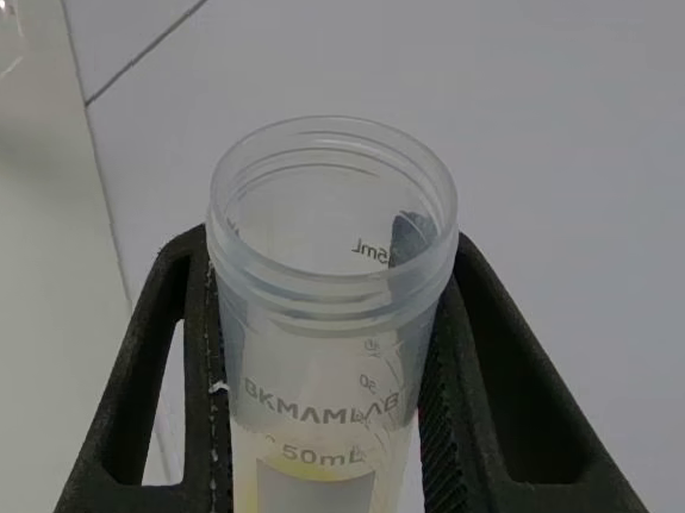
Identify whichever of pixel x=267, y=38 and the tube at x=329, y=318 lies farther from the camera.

Pixel x=267, y=38.

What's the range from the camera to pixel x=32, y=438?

0.375 metres.

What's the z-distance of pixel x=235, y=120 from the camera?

0.432 metres.

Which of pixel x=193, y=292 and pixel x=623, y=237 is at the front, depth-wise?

Pixel x=193, y=292.

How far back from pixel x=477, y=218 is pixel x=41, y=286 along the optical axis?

0.077 metres.

